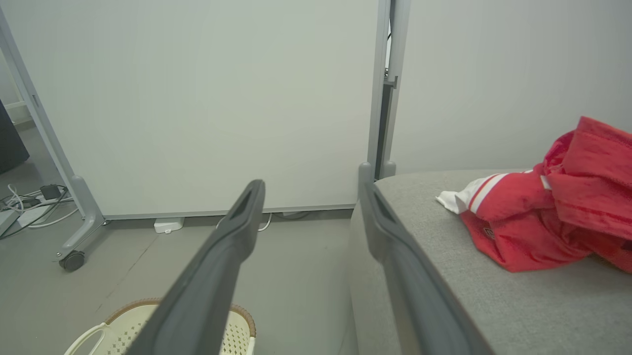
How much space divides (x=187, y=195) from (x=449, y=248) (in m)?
0.795

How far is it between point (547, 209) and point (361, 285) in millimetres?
260

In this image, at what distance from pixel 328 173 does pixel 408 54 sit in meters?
0.409

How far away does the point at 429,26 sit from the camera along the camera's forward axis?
60.1 cm

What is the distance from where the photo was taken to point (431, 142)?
29.57 inches

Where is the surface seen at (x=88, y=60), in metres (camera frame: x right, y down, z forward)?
(-0.603, -0.307, 0.613)

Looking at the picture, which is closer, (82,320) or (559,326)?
(559,326)

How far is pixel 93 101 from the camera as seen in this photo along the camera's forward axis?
2.174 feet

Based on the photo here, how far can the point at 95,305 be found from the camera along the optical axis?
0.617m

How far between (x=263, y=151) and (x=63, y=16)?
0.606 metres

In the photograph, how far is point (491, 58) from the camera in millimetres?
636

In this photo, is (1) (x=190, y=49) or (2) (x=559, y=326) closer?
(2) (x=559, y=326)

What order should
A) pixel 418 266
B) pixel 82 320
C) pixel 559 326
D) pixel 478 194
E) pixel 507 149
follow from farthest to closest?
pixel 507 149, pixel 82 320, pixel 478 194, pixel 559 326, pixel 418 266

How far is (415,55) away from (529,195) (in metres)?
0.518

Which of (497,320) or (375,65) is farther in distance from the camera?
(375,65)

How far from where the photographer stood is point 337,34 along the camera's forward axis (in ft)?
1.999

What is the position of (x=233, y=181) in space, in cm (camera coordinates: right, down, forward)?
(-26.8, 1.9, 79.6)

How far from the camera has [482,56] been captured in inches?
24.95

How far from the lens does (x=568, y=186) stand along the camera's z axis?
20.6 centimetres

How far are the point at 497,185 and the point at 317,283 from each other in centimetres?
53.1

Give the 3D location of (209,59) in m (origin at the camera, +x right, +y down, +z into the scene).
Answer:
(-0.275, -0.305, 0.626)

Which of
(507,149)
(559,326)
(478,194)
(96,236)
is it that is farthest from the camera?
(96,236)

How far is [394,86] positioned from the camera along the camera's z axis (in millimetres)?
671
